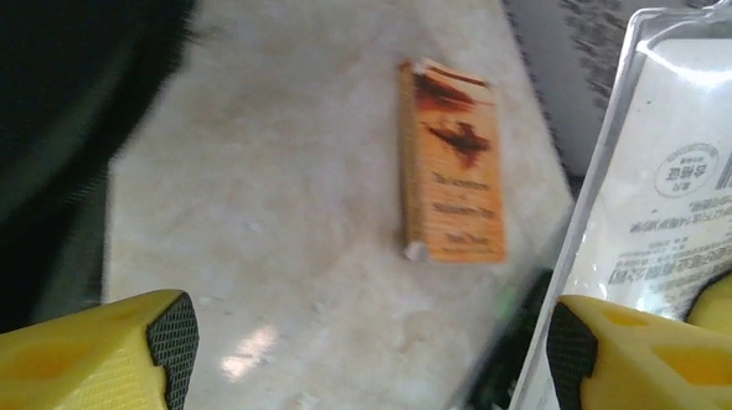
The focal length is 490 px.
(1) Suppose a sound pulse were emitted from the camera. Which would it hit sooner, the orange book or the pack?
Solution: The pack
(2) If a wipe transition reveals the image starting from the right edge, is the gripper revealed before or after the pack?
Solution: After
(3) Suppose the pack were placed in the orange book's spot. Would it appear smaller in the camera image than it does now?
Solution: Yes
